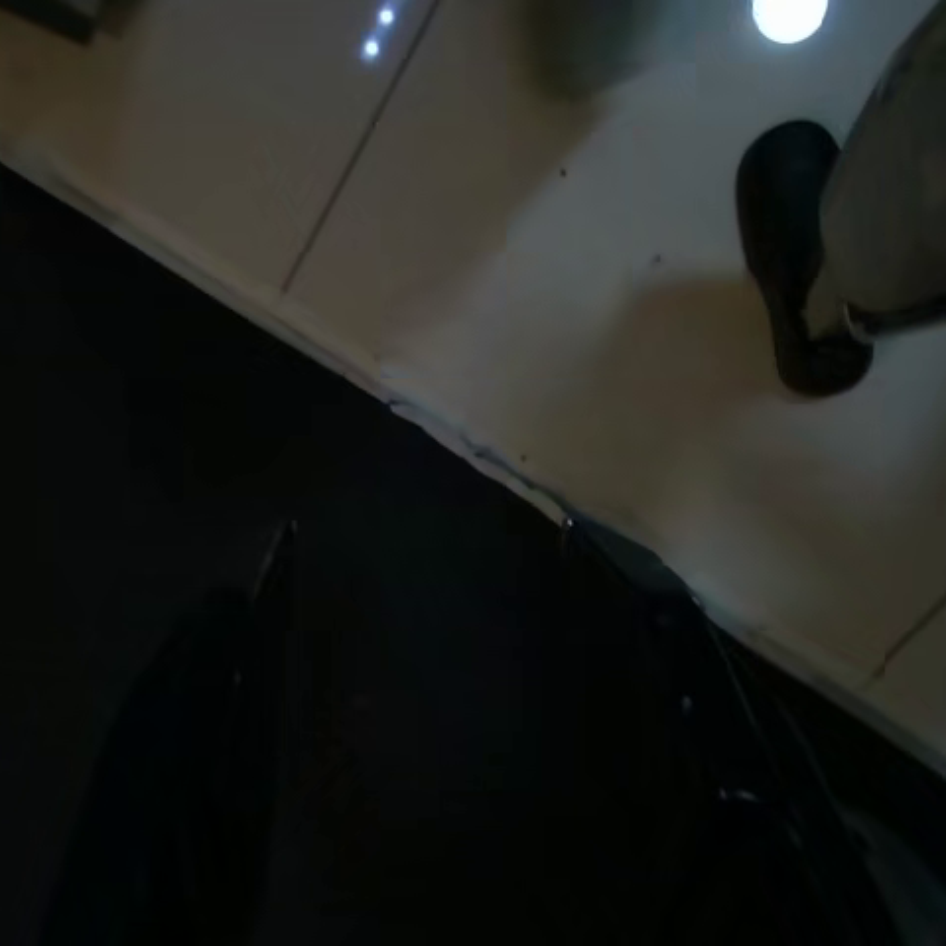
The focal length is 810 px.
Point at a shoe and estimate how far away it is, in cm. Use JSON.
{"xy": [795, 259], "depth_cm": 55.0}
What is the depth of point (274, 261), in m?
0.645
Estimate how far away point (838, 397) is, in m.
0.578
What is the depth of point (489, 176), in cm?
59.0
